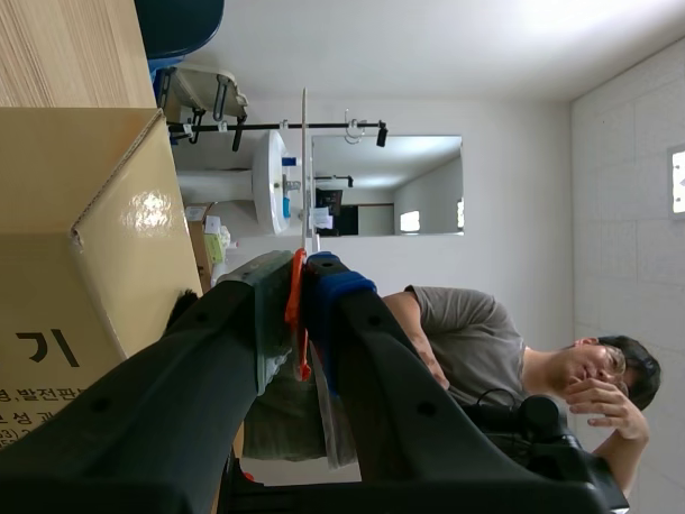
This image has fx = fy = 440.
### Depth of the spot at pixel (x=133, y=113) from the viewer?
about 19.5 centimetres

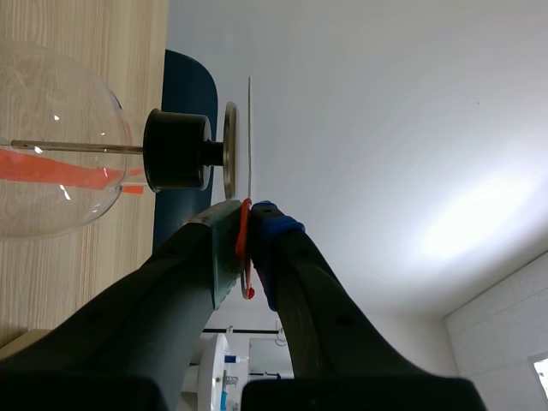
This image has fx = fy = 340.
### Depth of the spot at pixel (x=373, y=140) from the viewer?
about 121.7 centimetres

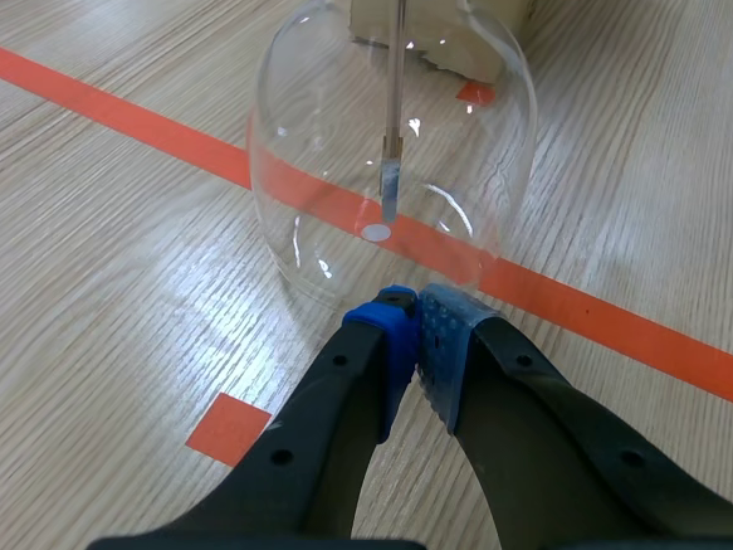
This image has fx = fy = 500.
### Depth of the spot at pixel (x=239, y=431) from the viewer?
about 15.9 centimetres

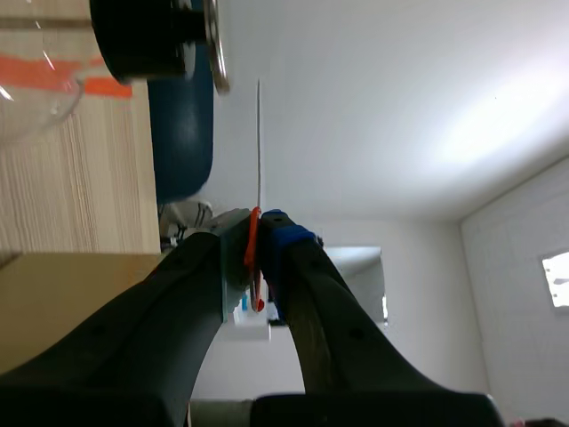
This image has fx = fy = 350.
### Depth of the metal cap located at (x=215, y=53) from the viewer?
about 12.5 centimetres

